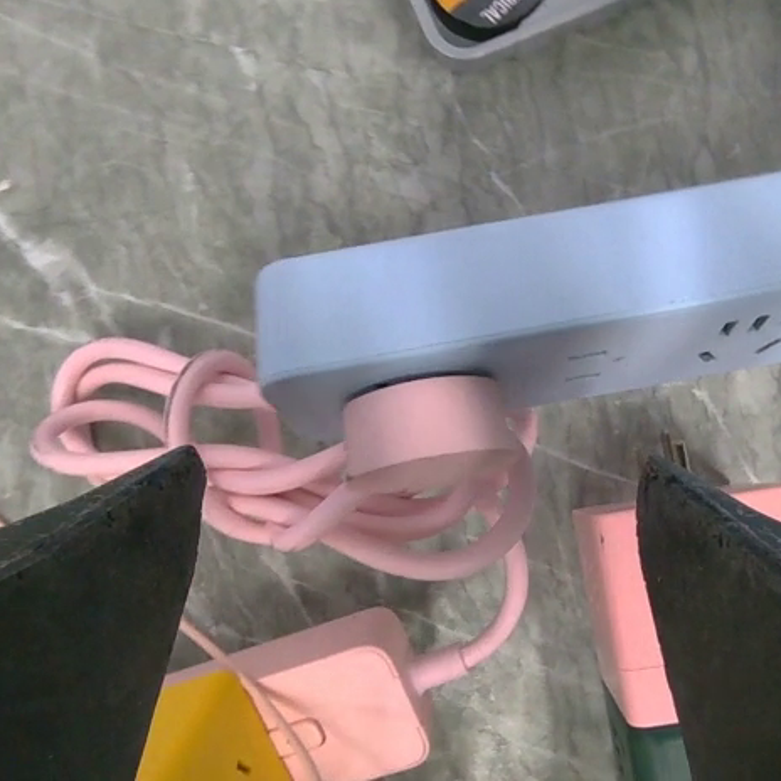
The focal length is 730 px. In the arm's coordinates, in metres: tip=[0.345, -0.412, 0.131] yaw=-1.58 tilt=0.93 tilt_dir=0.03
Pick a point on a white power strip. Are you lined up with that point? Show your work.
White power strip: at (756, 271)
Spot straight below the gripper: (419, 466)
Error right in the image ≈ 0.064 m
Error up in the image ≈ 0.037 m
Image right, in the arm's axes = (cos(yaw), sin(yaw)) = (cos(-1.58), sin(-1.58)) = (-0.009, -1.000)
Image up, in the arm's axes = (-sin(yaw), cos(yaw)) = (1.000, -0.009)
Move = error right × image right + error up × image up = 0.064 × (-0.009, -1.000) + 0.037 × (1.000, -0.009) = (0.036, -0.064) m
New position = tip + move = (0.345, -0.412) + (0.036, -0.064) = (0.381, -0.476) m
Length of the move = √(0.036² + (-0.064)²) = 0.073 m
Lined up (within 0.02 m)? 0.073 ≥ 0.02, so no
